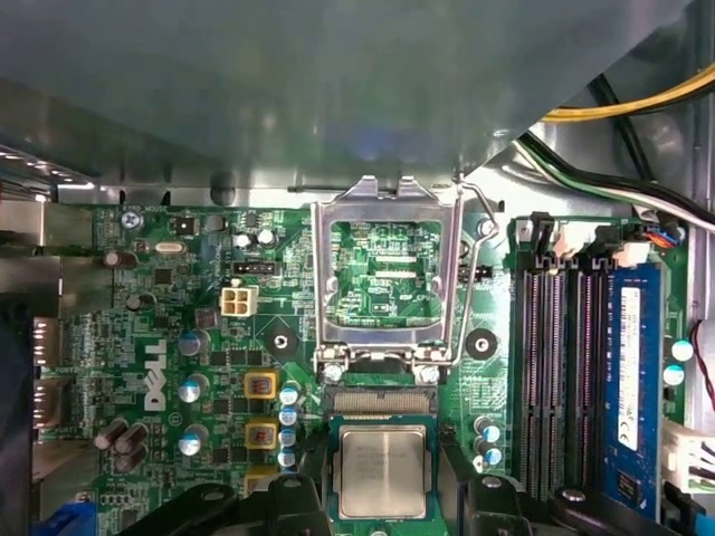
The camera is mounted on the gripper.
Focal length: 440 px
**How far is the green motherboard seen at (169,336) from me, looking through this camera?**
around 16.3 cm

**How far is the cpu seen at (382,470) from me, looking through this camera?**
around 15.0 cm

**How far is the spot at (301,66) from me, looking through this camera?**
around 6.9 cm

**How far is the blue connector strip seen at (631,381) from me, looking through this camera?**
around 14.5 cm

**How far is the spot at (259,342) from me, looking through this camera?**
around 16.4 cm

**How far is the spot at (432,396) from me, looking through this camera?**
around 16.1 cm

